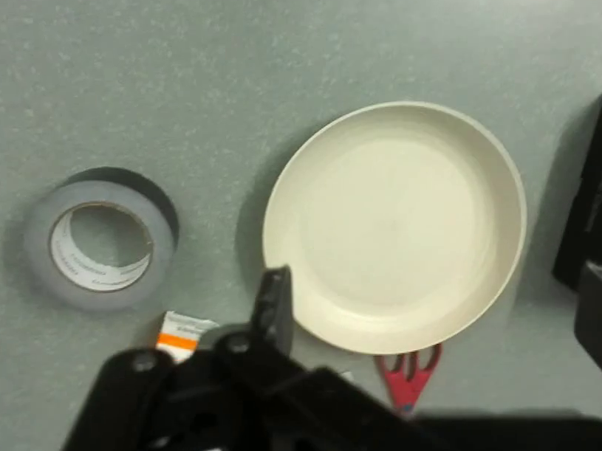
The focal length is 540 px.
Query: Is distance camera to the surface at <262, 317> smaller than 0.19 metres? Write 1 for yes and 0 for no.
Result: 1
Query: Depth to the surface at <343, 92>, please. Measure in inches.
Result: 19.2 inches
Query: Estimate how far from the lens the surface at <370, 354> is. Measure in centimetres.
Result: 53.8 centimetres
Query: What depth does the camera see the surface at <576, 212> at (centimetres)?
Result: 52.9 centimetres
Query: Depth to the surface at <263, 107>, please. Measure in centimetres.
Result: 48.6 centimetres
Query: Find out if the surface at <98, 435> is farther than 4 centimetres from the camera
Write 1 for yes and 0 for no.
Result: 1
